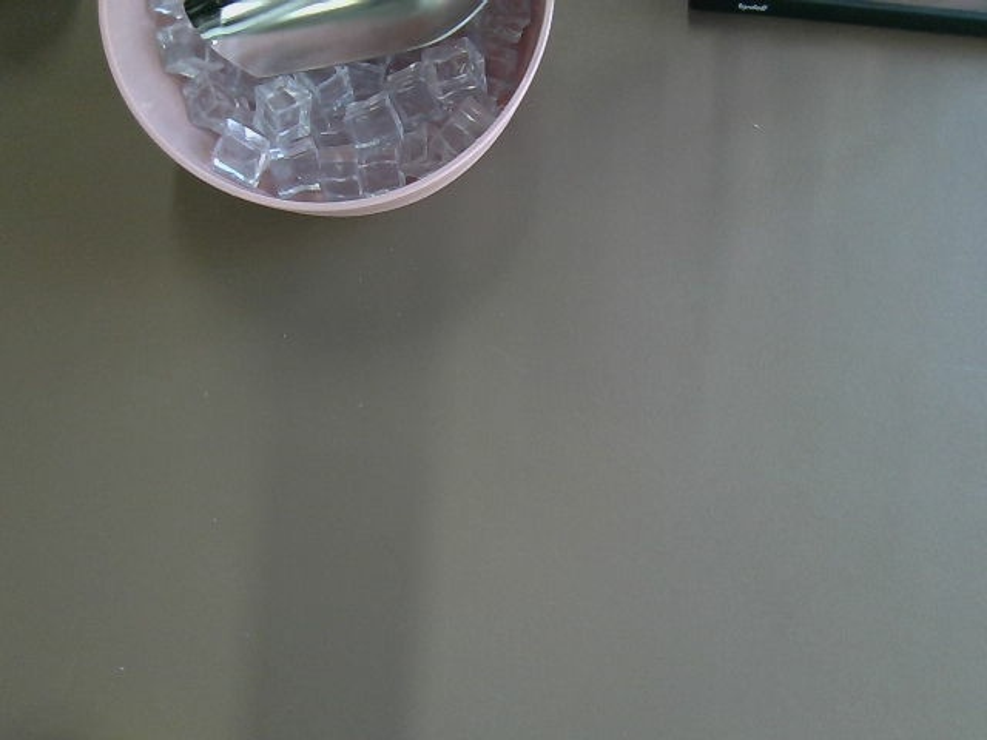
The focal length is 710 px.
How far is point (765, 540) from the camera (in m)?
0.388
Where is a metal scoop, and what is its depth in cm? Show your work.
Position in the image: (332, 28)
Opposite edges: (201, 38), (446, 38)
Apparent span = 446 - 201 = 245 px
Physical span ~ 11.3 cm
Depth = focal length * physical span / apparent span = 710 * 11.3 / 245 = 32.7 cm
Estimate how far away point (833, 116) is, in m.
0.398
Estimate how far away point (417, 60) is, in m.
0.348
